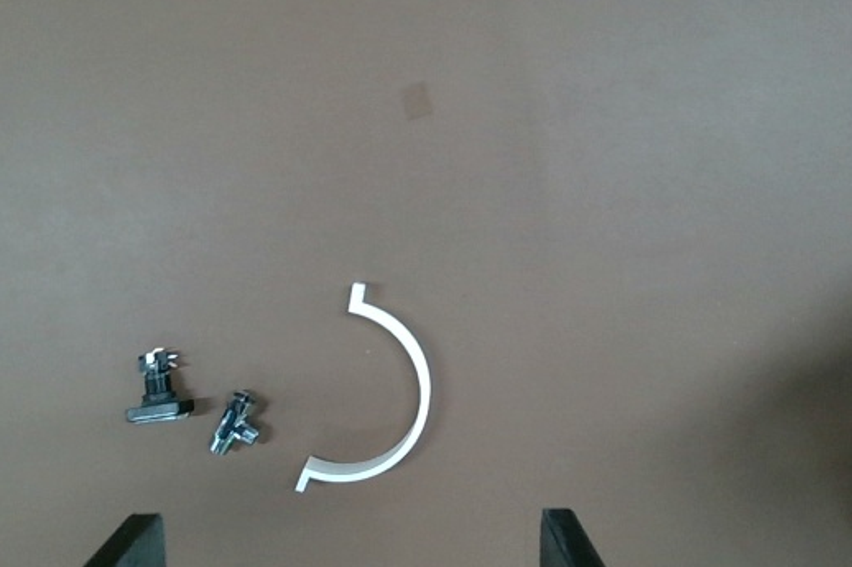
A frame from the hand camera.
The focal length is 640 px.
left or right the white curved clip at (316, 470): Left.
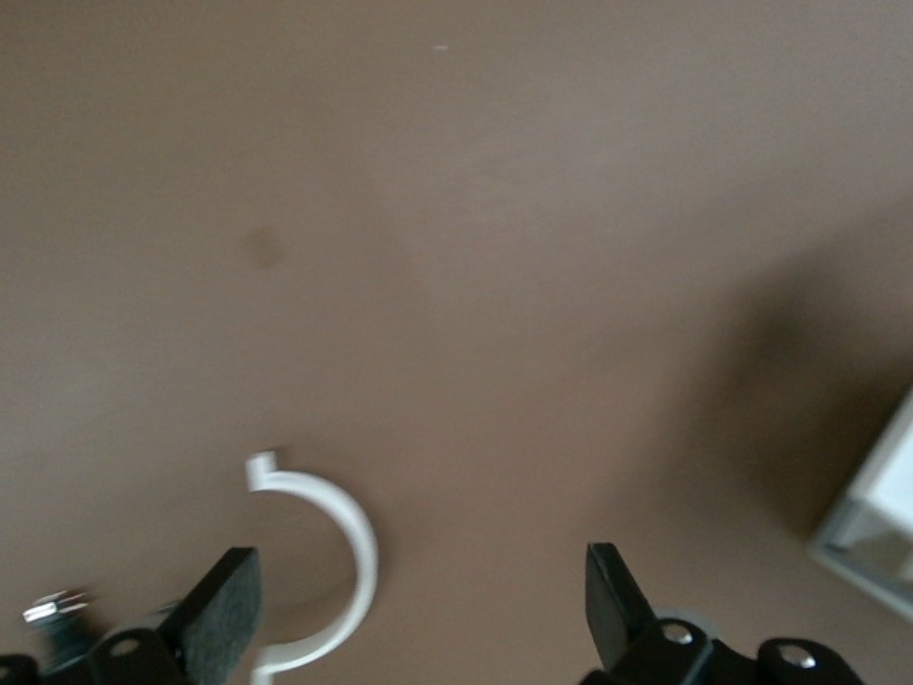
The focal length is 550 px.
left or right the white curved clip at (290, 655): Left.
